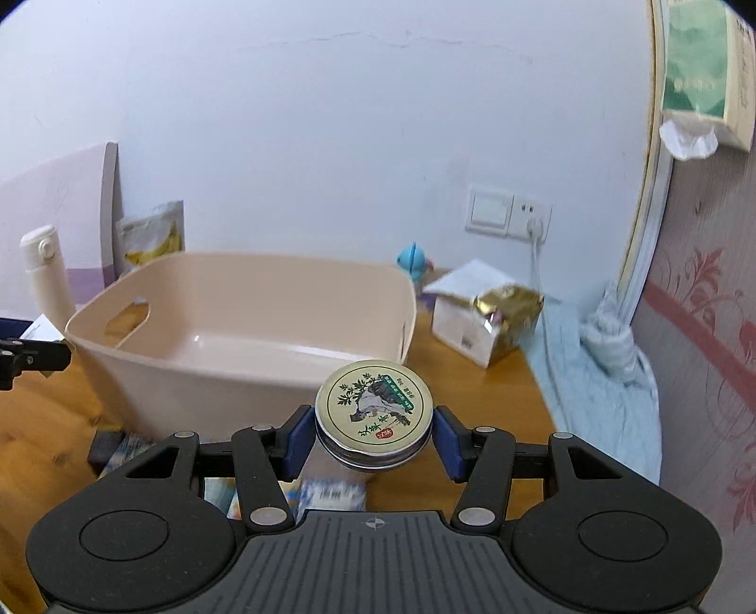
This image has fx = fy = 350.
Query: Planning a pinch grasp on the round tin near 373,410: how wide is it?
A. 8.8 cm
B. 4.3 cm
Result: B. 4.3 cm
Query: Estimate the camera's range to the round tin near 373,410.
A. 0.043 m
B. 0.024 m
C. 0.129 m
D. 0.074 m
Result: C. 0.129 m
